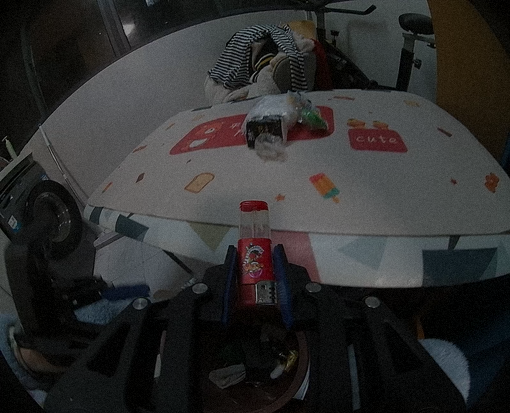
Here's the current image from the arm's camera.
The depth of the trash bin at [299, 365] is 20.4 centimeters.
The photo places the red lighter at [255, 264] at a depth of 11.6 centimeters.
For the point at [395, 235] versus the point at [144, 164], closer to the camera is the point at [395, 235].
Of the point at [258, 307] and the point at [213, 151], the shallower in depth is the point at [258, 307].
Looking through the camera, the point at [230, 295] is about 8.7 centimeters away.
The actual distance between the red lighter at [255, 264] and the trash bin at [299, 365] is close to 22.5 centimeters.
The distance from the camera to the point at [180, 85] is 100.2 centimeters.
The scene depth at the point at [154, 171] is 39.0 centimeters.
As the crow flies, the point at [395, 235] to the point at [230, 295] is 15.5 centimeters.
